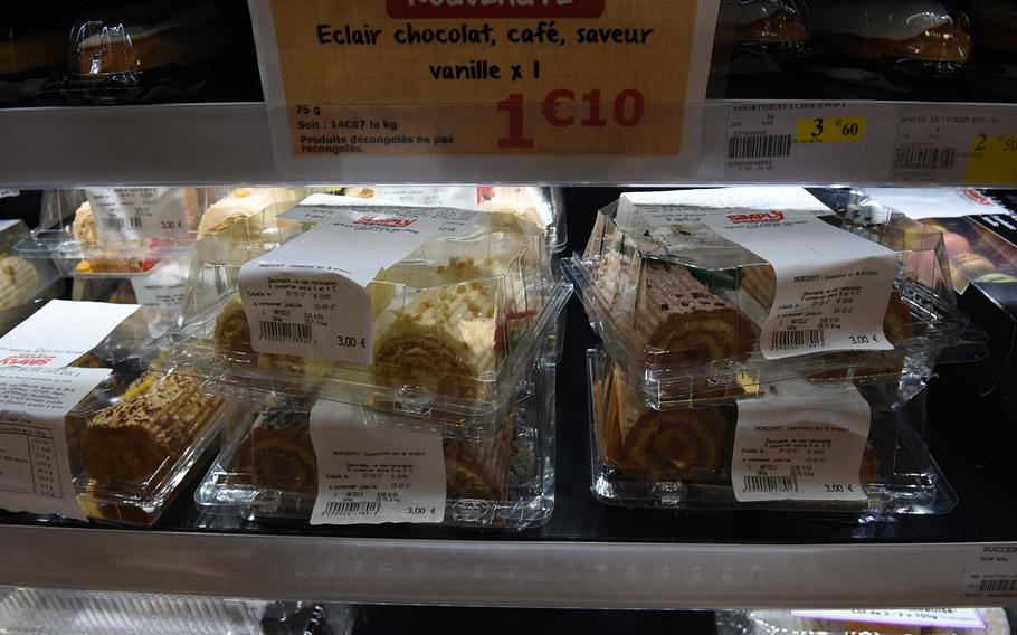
> Can you tell how much farther the camera is from the clear plastic clamshell container at <728, 306> than from the barcode label at <923, 157>? No need to be exact. Use a full sentence.
The additional distance from the camera to the clear plastic clamshell container at <728, 306>, beyond the barcode label at <923, 157>, is 63 mm.
> is point <39, 439> nearer to camera compared to point <886, 143>
(Y/N)
N
> Looking at this photo, what's the depth of the yellow price label at <829, 130>? No need to be exact. Use a full sentence.
The yellow price label at <829, 130> lies at roughly 396 mm from the camera.
> If I'm looking through this camera, how far away is the white adhesive label at <332, 275>? No need to be exact. Use a full sentence.
The distance between the lens and the white adhesive label at <332, 275> is 436 mm.
> Depth to point <579, 72>, please. No need to be exact. Use a full sentence.
Point <579, 72> sits 393 mm from the camera.
